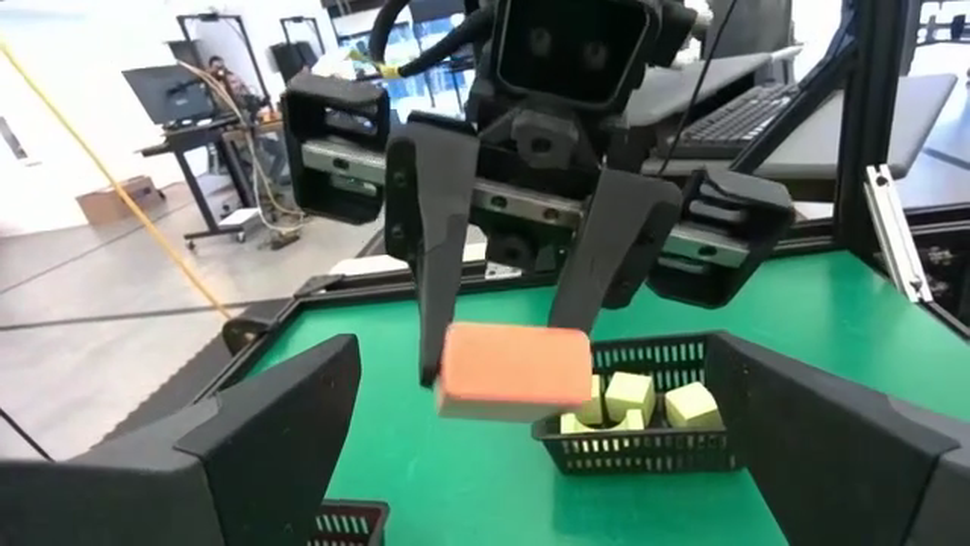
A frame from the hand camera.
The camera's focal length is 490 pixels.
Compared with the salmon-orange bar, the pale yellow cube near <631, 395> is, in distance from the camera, farther.
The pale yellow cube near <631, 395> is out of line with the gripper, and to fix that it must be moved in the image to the left.
